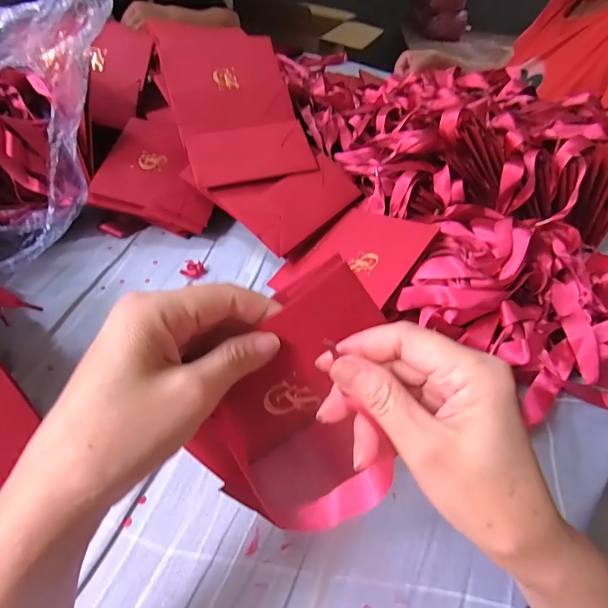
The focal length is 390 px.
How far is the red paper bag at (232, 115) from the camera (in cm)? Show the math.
Edge pixels: (203, 27), (256, 181)
Real span ≈ 19.8 cm
Apparent span = √((256 - 203)² + (181 - 27)²) = 163 px
Distance = focal length · real span / apparent span = 390 · 19.8 / 163 = 47.4 cm
